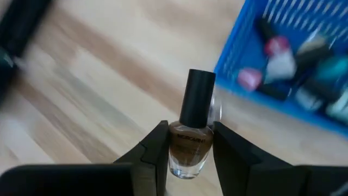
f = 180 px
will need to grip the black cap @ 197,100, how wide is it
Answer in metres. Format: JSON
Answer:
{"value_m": 0.015}
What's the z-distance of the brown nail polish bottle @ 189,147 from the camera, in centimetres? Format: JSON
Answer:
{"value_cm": 9.2}
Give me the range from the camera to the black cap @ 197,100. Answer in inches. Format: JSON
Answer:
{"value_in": 3.7}
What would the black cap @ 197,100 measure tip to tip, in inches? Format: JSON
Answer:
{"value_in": 1.2}
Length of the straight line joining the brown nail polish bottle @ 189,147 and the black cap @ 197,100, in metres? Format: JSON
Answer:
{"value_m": 0.024}
